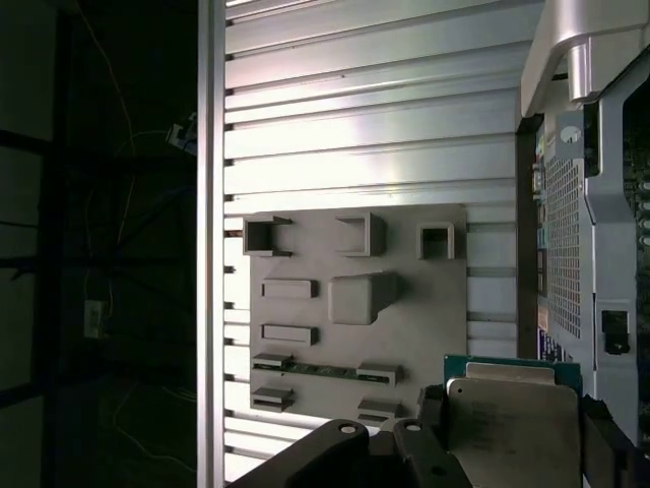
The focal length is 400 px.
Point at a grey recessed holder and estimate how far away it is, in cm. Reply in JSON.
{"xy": [362, 238], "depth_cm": 34.8}
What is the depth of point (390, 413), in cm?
32.2
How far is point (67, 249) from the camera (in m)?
1.563
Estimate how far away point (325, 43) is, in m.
0.373
